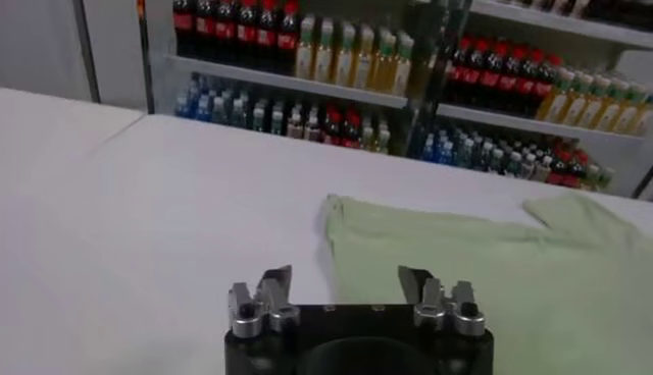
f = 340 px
What is the depth value of the point at (x=584, y=62) (centimeters)? Just the number.
152

Depth to the point at (x=242, y=174), please. I need it in centimeters. Just the number.
48

From where this photo was taken, how far away is the point at (x=99, y=216) (centimeters)? Just the number.
37

Compared to the point at (x=269, y=259), how much farther from the lens is the point at (x=130, y=50) (centimeters)? Just the number.
139

the depth at the point at (x=64, y=117) (centimeters)? Just the number.
51

Distance of the point at (x=141, y=70) from the lens (centimeters)? Just the number.
181

